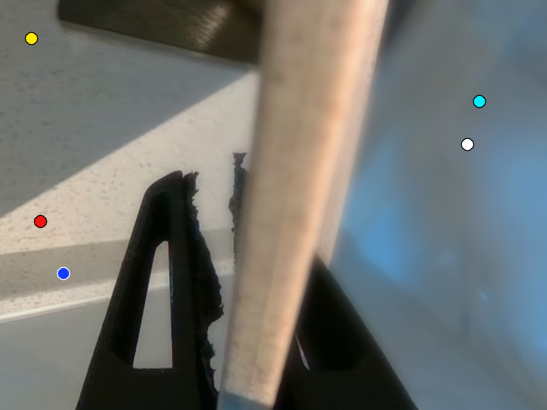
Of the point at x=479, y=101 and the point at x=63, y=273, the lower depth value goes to the point at x=63, y=273.
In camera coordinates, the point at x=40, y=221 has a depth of 37 cm.
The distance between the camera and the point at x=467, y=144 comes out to 68 cm.
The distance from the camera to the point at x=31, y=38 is 28 cm.
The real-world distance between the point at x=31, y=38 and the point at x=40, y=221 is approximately 13 cm.
